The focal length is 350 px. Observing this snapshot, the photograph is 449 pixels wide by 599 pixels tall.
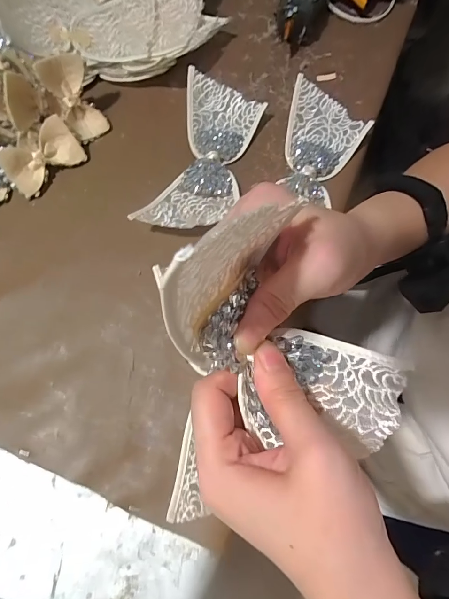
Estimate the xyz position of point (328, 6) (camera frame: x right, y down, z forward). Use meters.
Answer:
(0.133, -0.377, 0.457)

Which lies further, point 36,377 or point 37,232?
point 37,232

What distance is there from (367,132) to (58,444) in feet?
1.450

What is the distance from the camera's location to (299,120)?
40.7 centimetres

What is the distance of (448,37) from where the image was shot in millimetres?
1366

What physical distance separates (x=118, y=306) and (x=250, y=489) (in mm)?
238

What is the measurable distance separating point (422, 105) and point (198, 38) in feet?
3.869

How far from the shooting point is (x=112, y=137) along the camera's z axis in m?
0.413

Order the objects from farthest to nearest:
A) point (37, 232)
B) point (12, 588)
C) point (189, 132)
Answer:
1. point (189, 132)
2. point (37, 232)
3. point (12, 588)

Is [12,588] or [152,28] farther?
[152,28]

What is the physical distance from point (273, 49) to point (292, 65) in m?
0.036

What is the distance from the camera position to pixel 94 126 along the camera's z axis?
0.405 meters

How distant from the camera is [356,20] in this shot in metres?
0.462

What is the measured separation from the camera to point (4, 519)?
0.945 feet

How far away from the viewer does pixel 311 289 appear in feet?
0.588

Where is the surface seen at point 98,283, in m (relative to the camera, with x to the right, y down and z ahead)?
(-0.128, -0.016, 0.353)

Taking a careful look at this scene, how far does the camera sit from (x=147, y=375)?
1.068 ft

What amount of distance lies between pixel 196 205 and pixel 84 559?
0.337m

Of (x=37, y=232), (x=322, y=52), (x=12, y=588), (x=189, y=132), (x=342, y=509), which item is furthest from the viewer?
(x=322, y=52)

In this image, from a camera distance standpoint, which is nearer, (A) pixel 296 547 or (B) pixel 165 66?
(A) pixel 296 547

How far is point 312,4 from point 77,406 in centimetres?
52.1

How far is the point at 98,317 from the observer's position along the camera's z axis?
342 mm

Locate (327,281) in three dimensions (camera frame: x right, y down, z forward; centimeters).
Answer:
(5.2, -0.9, 17.9)
